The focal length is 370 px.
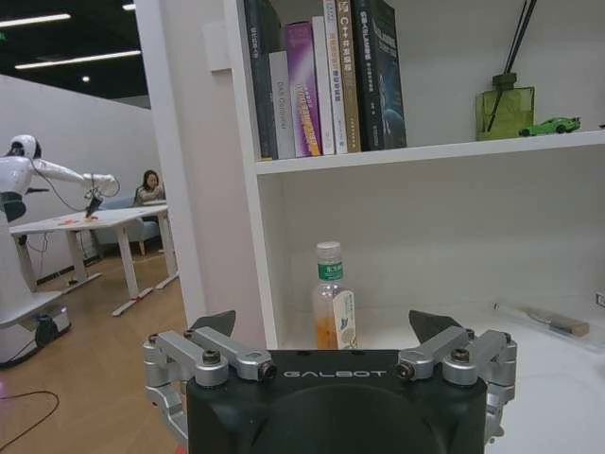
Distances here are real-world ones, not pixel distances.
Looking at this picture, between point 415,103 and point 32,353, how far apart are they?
2819 millimetres

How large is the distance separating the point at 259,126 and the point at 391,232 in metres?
0.37

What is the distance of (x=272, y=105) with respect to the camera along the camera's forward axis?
0.61 m

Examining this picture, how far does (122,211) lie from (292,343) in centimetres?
346.6

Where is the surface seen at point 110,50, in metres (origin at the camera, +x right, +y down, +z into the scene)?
(-2.700, -2.529, 5.143)

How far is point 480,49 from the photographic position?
0.70m

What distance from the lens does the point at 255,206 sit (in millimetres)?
563

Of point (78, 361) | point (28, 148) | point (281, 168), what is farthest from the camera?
point (28, 148)

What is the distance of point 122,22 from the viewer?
525.8 centimetres

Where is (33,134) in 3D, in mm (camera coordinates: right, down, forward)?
(-2905, -1045, 3965)

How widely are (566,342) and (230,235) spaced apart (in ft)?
2.19

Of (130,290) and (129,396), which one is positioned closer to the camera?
(129,396)

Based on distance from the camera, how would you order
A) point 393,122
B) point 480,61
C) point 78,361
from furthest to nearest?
point 78,361, point 480,61, point 393,122

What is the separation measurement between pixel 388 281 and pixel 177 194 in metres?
0.50

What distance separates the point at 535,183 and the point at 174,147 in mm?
754

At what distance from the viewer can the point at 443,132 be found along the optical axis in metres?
0.74

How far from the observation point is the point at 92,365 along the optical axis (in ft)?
7.31

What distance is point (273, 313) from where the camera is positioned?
1.966 ft

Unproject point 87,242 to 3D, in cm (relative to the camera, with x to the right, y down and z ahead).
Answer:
(-279.6, 13.7, 477.9)

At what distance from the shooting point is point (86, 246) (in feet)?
15.61

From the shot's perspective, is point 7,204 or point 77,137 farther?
point 77,137

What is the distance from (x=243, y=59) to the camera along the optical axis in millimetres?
526

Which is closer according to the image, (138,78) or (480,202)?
(480,202)
